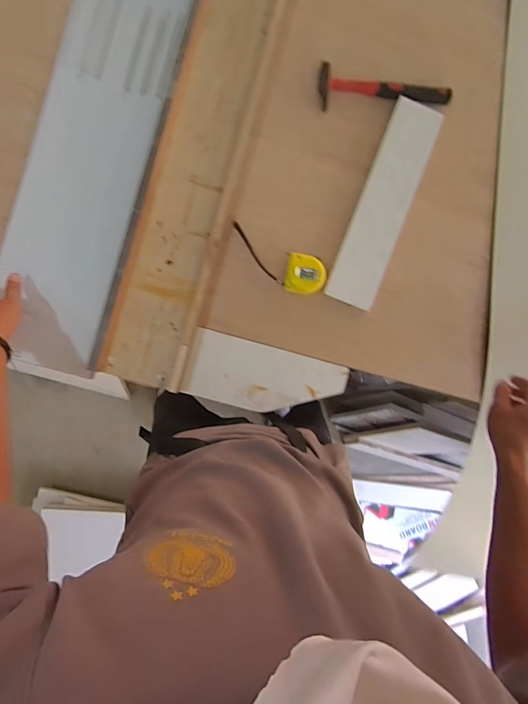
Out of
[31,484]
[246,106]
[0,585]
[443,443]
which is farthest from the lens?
[31,484]

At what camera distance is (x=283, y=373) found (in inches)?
27.32

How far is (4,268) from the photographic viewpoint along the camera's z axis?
2.138 ft

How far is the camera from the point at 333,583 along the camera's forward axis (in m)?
0.260

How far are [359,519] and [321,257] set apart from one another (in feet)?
1.434

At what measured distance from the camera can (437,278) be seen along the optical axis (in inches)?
29.37

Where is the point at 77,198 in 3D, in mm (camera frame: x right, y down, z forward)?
(-328, -269, 666)

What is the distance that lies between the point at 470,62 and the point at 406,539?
152.7 cm

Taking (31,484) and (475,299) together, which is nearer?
(475,299)

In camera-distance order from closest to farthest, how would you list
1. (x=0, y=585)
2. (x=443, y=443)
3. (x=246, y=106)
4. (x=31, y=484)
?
(x=0, y=585) → (x=246, y=106) → (x=443, y=443) → (x=31, y=484)

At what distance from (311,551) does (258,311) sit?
0.457 meters

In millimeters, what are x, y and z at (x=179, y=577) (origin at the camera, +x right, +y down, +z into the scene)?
(-52, 137, 230)

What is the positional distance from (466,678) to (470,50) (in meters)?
0.994

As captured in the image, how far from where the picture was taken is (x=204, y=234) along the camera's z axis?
664mm

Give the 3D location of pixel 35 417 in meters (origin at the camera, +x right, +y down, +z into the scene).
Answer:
(-0.900, 0.256, 1.488)

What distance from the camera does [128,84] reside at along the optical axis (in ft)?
2.221

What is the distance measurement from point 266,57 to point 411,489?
1469 millimetres

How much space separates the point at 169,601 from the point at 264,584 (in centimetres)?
6.3

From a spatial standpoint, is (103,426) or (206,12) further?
(103,426)

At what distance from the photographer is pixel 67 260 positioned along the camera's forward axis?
67.2cm

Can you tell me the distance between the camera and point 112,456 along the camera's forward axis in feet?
5.030

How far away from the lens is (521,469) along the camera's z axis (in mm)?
493

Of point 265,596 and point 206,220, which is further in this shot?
point 206,220
